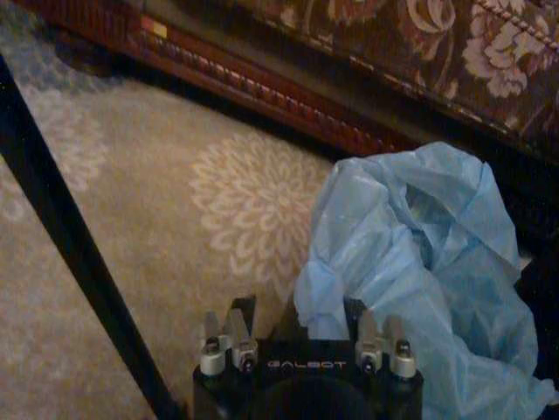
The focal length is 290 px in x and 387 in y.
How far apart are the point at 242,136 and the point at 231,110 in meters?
0.094

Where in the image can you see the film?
[419, 271]

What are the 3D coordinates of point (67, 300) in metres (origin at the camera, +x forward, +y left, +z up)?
(0.396, 0.305, -0.093)

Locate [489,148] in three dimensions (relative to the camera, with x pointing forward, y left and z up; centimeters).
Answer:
(84.6, -61.5, 14.3)

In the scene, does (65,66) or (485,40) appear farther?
(65,66)

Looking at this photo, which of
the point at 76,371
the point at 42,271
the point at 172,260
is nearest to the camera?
the point at 76,371

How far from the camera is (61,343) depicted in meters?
0.364

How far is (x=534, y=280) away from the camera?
565 millimetres

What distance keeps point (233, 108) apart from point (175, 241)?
1.469 ft

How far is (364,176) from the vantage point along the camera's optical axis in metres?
0.292

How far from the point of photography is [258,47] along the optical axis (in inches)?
27.29

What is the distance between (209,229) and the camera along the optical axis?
1.871 feet

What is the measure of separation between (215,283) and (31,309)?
0.250 meters

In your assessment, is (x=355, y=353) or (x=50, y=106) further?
(x=50, y=106)

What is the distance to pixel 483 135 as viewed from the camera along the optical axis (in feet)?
2.703

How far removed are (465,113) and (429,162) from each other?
0.488 m

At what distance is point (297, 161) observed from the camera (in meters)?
0.847

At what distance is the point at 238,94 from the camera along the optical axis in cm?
73.4
